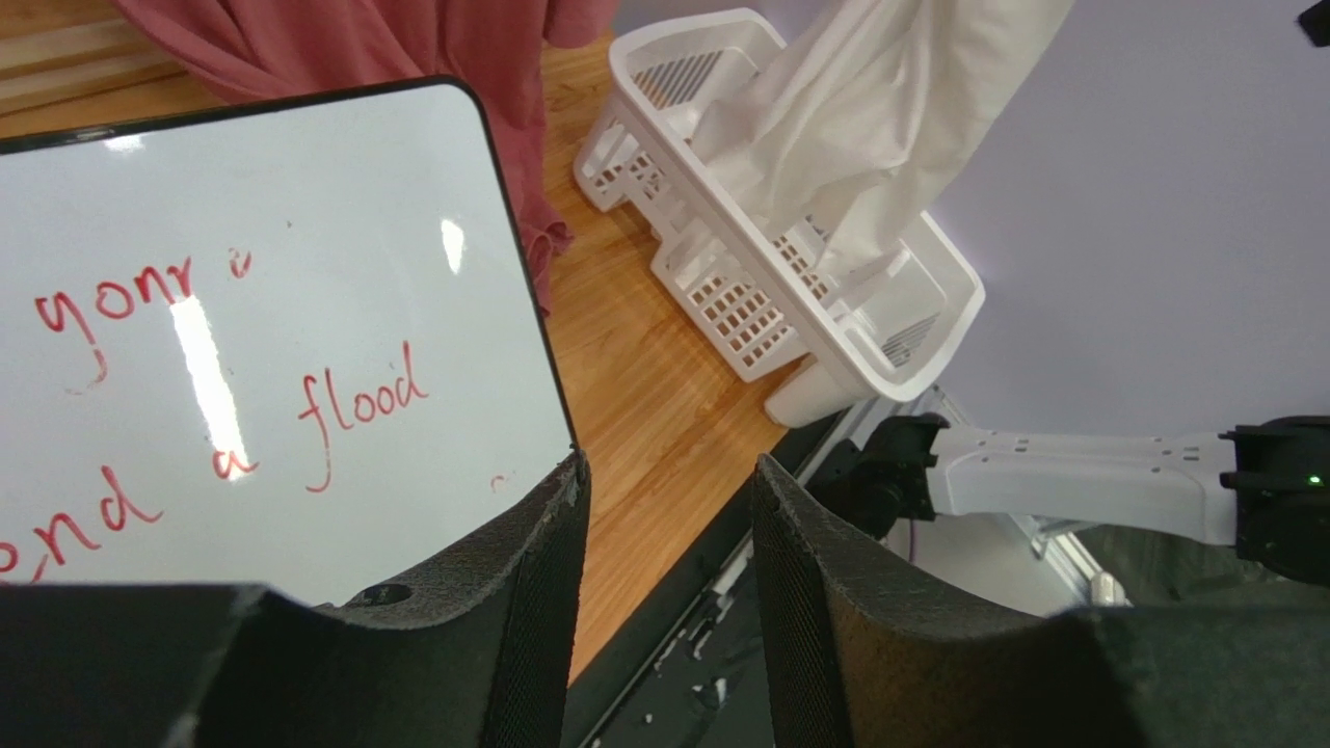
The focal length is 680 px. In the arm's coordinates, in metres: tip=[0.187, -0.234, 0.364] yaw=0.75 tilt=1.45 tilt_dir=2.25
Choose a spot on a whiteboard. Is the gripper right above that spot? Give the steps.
Whiteboard: at (235, 311)
Where the gripper would land: (379, 674)
Error right in the image ~ -0.121 m
Error up in the image ~ 0.129 m
Image right, in the arm's axes = (cos(yaw), sin(yaw)) = (cos(0.75), sin(0.75)) = (0.732, 0.682)
Image up, in the arm's axes = (-sin(yaw), cos(yaw)) = (-0.682, 0.732)
Move = error right * image right + error up * image up = -0.121 * (0.732, 0.682) + 0.129 * (-0.682, 0.732) = (-0.177, 0.012) m
Goal = tip + move = (0.187, -0.234) + (-0.177, 0.012) = (0.010, -0.222) m
Distance to move = sqrt((-0.177)**2 + 0.012**2) = 0.177 m
Lined up (within 0.02 m)? 0.177 >= 0.02, so no
